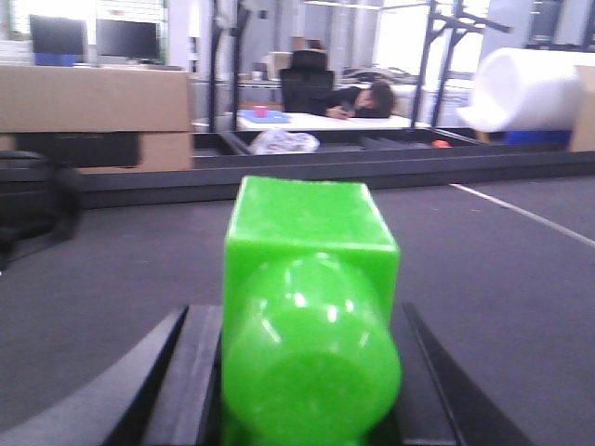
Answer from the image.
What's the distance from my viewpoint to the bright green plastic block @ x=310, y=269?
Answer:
Approx. 90 mm
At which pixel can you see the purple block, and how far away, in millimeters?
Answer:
No purple block visible
